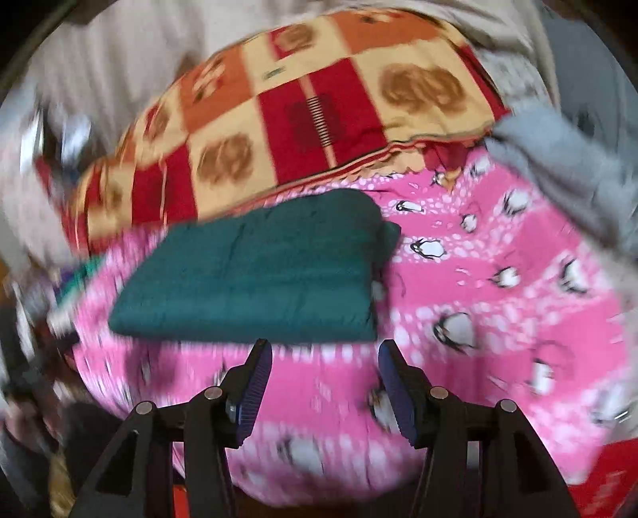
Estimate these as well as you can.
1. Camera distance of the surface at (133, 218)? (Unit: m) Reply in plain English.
The surface at (133, 218) sits 0.620m from the camera.
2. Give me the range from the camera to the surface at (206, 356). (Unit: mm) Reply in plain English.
The camera is separated from the surface at (206, 356) by 287mm.
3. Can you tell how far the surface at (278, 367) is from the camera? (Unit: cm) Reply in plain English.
In camera coordinates, the surface at (278, 367) has a depth of 26.1cm.
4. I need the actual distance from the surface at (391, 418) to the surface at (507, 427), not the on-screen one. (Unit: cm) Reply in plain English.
A string stretched from the surface at (391, 418) to the surface at (507, 427) would measure 16.9cm.
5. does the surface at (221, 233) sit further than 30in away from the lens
No
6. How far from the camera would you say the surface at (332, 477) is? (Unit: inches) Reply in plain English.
From the lens, the surface at (332, 477) is about 7.3in away.
